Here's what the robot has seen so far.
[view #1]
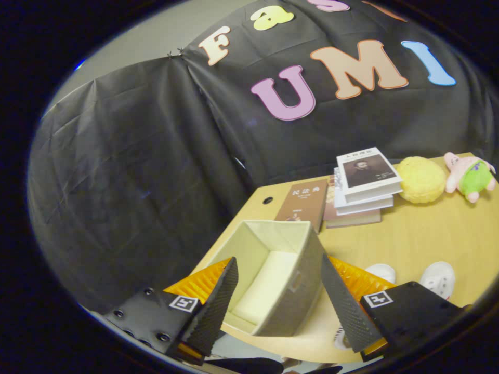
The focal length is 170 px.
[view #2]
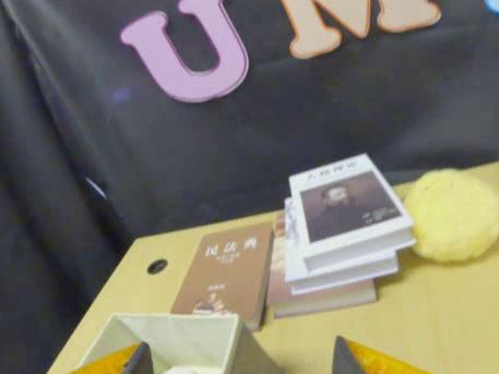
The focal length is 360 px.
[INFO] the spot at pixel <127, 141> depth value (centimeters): 102.8
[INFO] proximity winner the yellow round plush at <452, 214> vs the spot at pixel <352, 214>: yellow round plush at <452, 214>
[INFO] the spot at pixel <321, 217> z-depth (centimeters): 56.3
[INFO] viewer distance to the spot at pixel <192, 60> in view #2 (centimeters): 86.8
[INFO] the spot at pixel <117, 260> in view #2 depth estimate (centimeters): 103.6
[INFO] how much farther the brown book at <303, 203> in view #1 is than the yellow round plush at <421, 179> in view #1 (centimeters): 30.2
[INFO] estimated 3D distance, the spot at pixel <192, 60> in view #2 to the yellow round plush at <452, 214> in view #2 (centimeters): 73.0
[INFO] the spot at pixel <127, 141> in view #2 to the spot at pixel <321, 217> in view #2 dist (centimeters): 70.3
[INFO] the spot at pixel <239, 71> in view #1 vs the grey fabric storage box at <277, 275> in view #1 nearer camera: grey fabric storage box at <277, 275> in view #1
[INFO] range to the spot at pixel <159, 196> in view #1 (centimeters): 79.2
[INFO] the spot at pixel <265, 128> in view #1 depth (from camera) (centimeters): 93.2
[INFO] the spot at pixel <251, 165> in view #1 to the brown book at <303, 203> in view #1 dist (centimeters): 58.6
